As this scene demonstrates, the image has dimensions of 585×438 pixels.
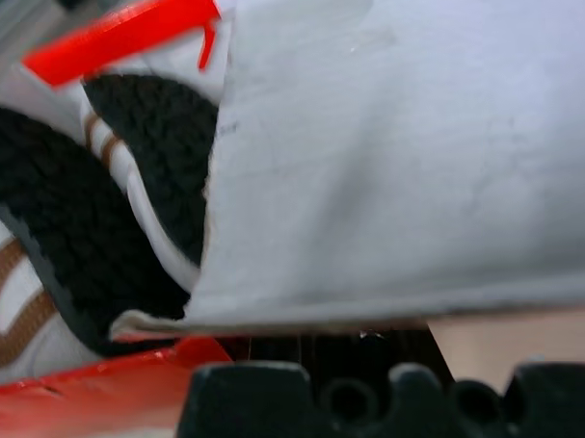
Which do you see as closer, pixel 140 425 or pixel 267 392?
pixel 267 392

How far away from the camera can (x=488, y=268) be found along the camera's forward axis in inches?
4.46

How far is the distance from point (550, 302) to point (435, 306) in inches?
1.36

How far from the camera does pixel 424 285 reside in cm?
11.2

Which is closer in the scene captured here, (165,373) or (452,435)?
(452,435)

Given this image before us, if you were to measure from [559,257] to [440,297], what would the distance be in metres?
0.039

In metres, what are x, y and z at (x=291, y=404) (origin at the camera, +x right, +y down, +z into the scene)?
(0.000, 0.026, 0.052)

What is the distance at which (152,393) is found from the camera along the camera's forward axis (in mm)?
98

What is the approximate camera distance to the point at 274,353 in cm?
7.1

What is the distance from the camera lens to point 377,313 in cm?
10.9

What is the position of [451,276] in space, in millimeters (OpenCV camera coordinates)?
(47, 17, 113)

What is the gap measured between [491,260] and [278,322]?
6.7 cm

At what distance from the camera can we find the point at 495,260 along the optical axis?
4.49 inches

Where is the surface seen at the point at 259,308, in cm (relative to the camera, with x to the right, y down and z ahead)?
(-0.9, 2.5, 10.5)

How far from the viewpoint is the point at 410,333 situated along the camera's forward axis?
76 mm

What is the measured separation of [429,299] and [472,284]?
0.015m

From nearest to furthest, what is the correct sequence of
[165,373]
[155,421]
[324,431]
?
1. [324,431]
2. [165,373]
3. [155,421]

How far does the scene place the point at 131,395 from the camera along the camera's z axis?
0.098 meters

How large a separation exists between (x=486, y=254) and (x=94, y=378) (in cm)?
11.2

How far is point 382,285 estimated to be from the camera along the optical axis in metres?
0.112

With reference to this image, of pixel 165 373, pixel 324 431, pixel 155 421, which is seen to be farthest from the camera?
pixel 155 421

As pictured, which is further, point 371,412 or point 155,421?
point 155,421

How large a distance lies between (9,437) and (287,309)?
0.095 m
